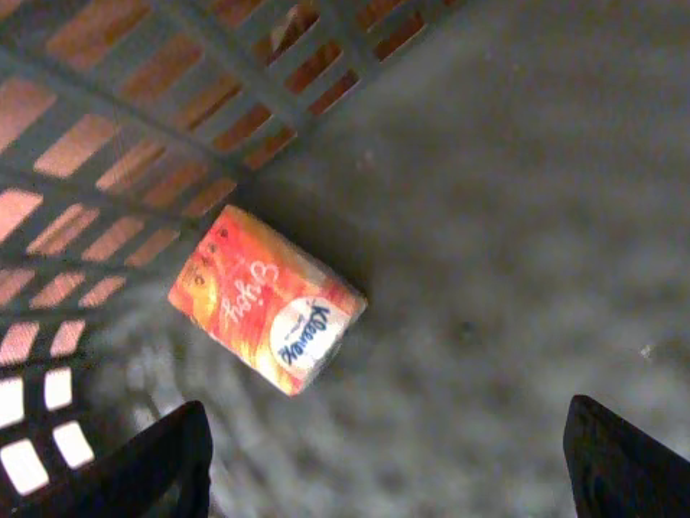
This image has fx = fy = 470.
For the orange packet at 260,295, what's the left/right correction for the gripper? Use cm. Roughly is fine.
Left: 5 centimeters.
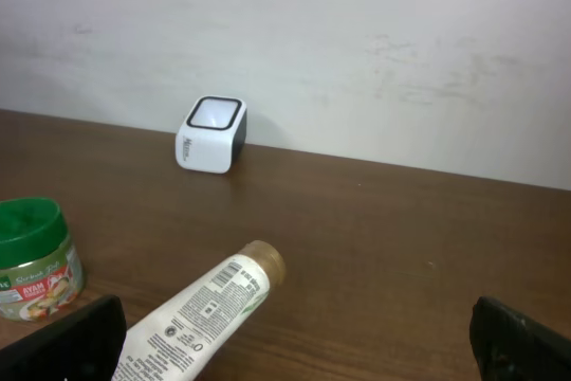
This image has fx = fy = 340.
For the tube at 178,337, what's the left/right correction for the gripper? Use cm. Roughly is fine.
Left: 8 centimeters.
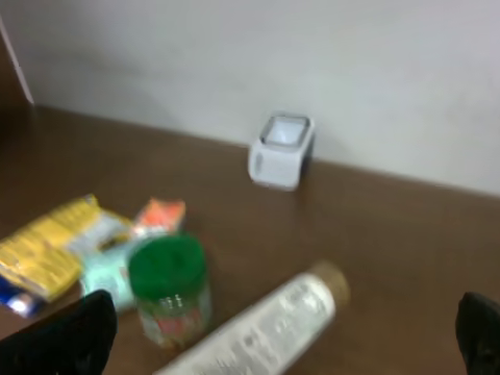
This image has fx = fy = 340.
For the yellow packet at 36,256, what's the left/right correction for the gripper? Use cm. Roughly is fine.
Left: 29 centimeters.
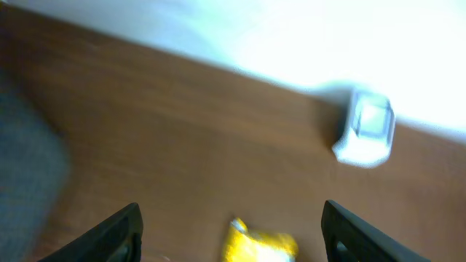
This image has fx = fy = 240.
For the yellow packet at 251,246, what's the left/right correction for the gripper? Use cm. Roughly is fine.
Right: 3 centimeters.
